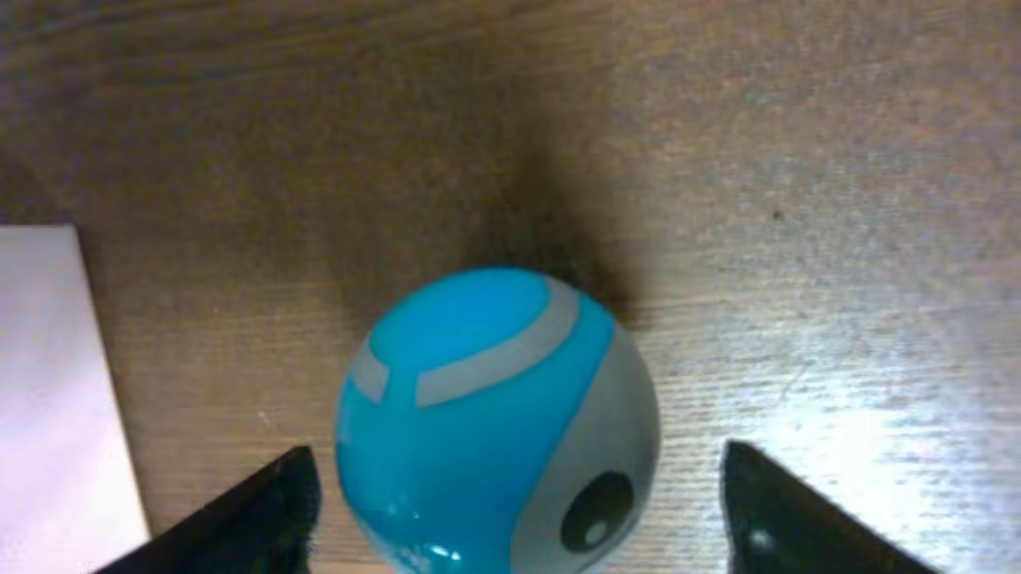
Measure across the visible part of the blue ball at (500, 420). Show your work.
Real size ~ 5.2 cm
Endpoints: (337, 420), (658, 420)
Size in pixels = 658 - 337 = 321 px
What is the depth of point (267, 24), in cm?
11.9
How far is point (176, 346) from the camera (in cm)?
14.3
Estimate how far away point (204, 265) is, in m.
0.136
